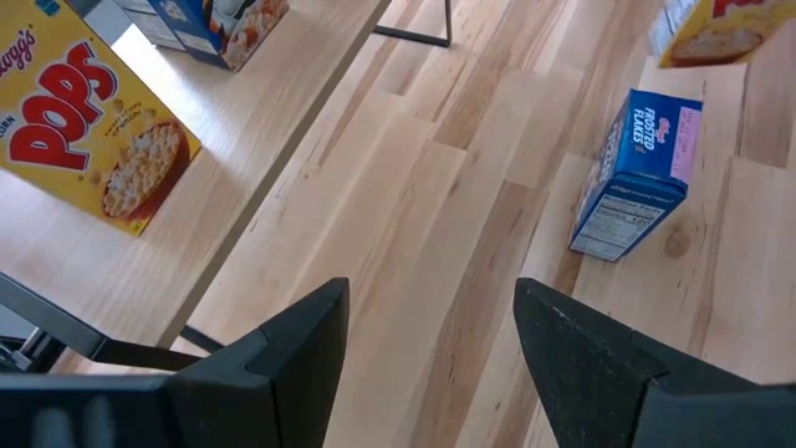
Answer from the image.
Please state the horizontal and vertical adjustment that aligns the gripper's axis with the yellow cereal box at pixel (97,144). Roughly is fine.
left by 163 millimeters and up by 26 millimeters
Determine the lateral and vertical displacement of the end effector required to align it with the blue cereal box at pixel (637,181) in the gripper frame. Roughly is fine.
right by 128 millimeters and up by 1 millimeter
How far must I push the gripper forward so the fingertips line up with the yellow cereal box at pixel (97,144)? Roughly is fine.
about 106 millimeters
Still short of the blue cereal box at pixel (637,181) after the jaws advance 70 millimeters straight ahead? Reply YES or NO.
YES
